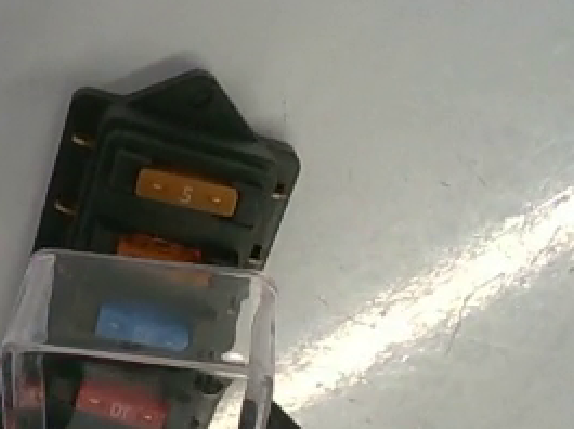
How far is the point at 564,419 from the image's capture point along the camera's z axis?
9.26 inches

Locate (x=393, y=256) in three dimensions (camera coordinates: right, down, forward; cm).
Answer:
(2.5, 1.1, 21.2)

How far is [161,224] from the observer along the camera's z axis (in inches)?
6.87

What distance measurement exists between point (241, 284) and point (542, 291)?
0.115 meters

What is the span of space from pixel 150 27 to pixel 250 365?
9.2 cm

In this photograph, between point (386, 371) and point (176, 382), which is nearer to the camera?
point (176, 382)

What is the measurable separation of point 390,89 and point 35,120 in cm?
8.0

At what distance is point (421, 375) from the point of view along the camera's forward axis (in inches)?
8.82

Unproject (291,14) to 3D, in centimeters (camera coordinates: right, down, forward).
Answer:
(0.0, -4.3, 19.1)

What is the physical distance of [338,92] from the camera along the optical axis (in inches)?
7.79

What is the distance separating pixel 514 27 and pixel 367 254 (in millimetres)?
59

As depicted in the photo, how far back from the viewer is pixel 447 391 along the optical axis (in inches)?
8.93

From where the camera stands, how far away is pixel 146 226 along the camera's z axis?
17.5cm

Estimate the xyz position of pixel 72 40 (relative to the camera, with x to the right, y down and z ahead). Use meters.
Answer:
(-0.047, -0.038, 0.184)

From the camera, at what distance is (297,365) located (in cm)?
21.8

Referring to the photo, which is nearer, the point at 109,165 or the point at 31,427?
the point at 31,427

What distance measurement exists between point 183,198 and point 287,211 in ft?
0.127

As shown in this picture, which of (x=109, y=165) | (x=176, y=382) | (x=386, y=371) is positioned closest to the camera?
(x=176, y=382)

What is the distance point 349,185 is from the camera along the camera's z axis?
8.08 inches

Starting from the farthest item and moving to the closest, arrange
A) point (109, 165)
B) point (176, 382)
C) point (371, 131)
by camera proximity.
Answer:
point (371, 131), point (109, 165), point (176, 382)

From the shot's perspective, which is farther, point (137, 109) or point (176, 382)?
point (137, 109)

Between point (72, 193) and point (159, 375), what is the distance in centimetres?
7.2

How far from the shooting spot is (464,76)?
7.95 inches
